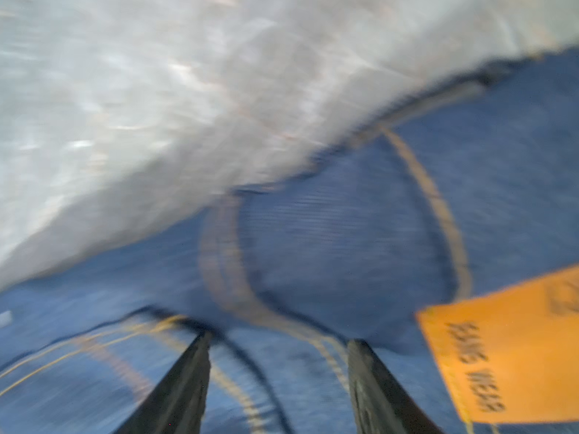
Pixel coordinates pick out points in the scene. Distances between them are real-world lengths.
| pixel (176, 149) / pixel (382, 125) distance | 0.081 meters |
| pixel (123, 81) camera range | 0.094 meters |
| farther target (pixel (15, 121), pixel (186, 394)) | pixel (15, 121) |
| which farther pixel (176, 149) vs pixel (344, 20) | pixel (176, 149) |
